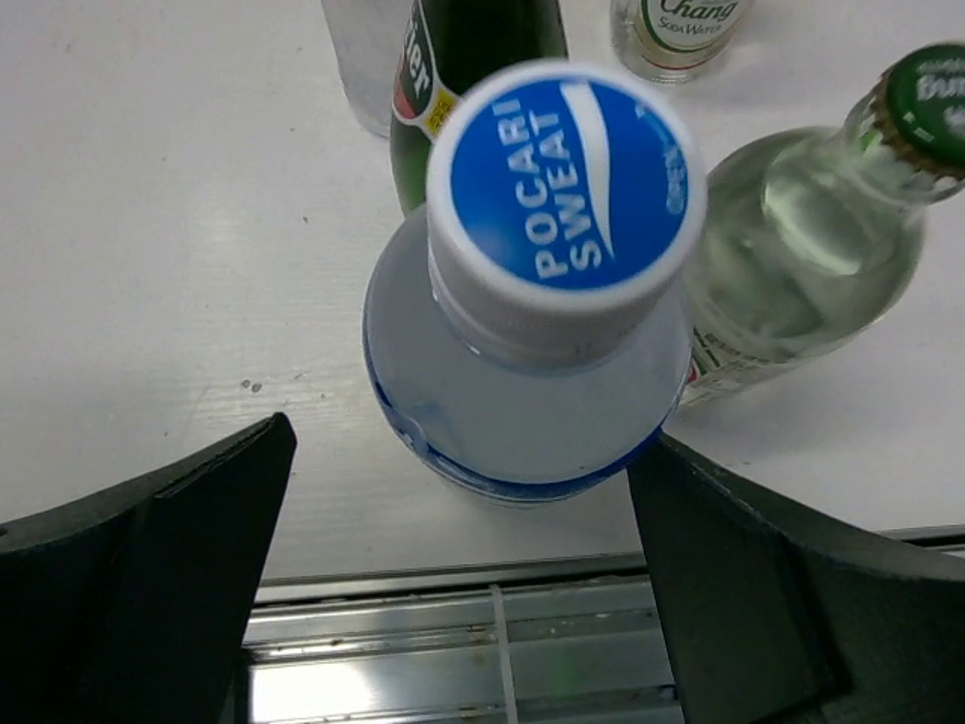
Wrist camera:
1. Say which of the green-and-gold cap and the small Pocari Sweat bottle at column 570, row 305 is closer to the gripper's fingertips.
small Pocari Sweat bottle
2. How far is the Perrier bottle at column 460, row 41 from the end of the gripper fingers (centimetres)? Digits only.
10.1
